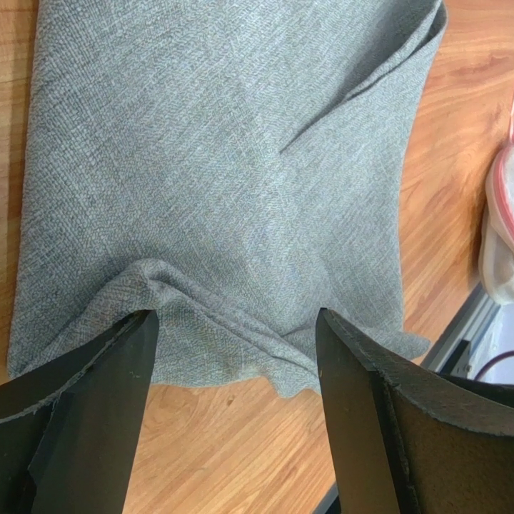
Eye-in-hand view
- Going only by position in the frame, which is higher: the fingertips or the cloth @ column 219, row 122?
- The cloth @ column 219, row 122.
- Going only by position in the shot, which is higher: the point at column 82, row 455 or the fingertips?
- The fingertips.
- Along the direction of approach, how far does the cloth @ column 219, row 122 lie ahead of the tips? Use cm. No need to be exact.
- 7 centimetres.
